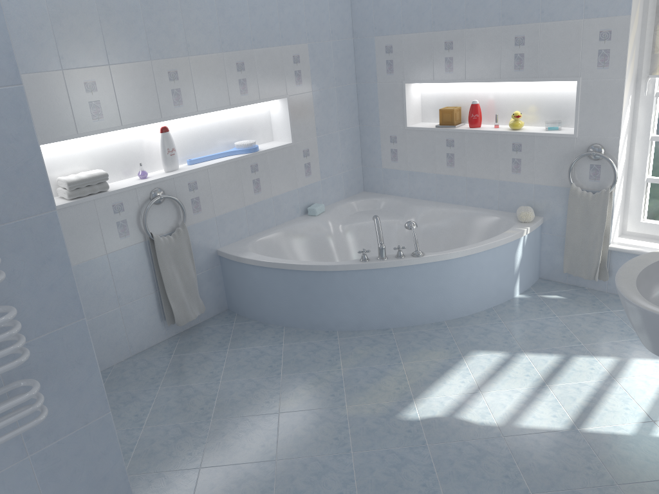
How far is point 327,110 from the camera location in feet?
14.2

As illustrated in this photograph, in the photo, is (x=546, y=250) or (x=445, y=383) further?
(x=546, y=250)

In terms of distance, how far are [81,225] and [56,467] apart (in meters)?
1.67

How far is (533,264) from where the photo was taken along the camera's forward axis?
3834 mm

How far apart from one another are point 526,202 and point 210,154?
2.16m

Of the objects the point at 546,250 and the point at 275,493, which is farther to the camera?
the point at 546,250

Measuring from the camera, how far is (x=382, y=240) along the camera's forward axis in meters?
3.37

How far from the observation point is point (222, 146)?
3907 millimetres

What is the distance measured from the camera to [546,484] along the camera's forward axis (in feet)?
7.32

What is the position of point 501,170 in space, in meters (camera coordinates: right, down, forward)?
(1.18, -0.53, 3.91)

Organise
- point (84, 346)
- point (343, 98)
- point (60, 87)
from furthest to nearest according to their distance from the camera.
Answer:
point (343, 98)
point (60, 87)
point (84, 346)

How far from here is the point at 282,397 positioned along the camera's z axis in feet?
9.59

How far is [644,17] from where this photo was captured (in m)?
3.24

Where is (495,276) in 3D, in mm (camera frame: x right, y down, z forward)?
(1037, 187, 3573)

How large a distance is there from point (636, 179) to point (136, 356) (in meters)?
3.25

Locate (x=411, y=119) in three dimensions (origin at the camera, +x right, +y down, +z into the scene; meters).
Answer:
(0.62, -0.97, 4.34)

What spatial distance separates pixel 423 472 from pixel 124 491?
45.8 inches

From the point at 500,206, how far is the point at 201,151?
2091 millimetres

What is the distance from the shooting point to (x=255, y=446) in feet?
8.49

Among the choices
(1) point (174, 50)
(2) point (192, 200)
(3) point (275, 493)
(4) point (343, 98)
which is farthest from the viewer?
(4) point (343, 98)

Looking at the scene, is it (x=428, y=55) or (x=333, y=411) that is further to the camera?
(x=428, y=55)

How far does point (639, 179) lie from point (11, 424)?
3.51 m

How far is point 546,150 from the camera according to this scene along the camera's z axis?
365 centimetres
